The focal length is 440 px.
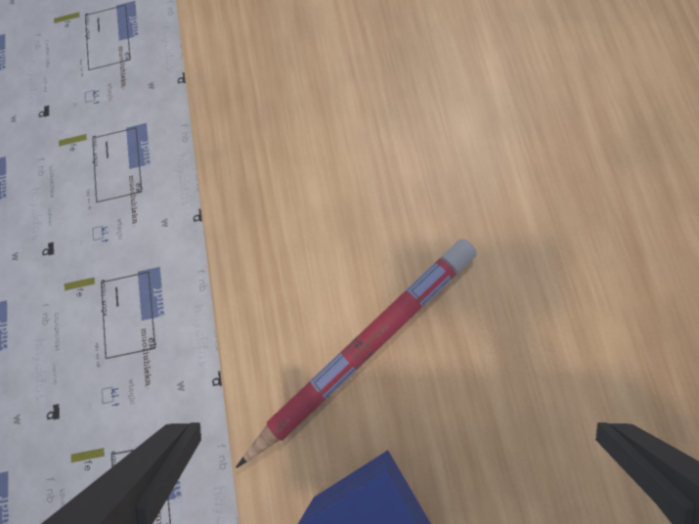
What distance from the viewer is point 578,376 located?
0.175m

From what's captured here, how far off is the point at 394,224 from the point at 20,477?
0.973 metres

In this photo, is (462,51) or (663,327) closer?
(663,327)

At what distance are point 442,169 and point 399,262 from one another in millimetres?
48

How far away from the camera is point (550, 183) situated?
0.634 ft

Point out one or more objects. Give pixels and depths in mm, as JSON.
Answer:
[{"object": "pen", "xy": [362, 348], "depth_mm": 176}]

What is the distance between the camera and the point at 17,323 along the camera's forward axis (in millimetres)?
878

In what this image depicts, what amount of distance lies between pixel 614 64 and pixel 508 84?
0.160 feet

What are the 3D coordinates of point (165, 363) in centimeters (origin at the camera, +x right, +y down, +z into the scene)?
(-34.9, 19.2, 82.9)

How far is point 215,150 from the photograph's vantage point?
214 mm

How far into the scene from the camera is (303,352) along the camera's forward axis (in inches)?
7.40

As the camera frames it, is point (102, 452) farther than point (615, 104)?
Yes

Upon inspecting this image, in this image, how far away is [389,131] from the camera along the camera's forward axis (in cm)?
20.7

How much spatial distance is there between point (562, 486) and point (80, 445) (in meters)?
0.904

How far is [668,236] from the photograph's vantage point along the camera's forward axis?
18.3cm

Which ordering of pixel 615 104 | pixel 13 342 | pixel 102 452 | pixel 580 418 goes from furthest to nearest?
1. pixel 13 342
2. pixel 102 452
3. pixel 615 104
4. pixel 580 418

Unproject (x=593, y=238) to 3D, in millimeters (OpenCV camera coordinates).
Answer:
(104, -10, 186)

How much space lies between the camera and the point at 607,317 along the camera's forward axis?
0.586ft
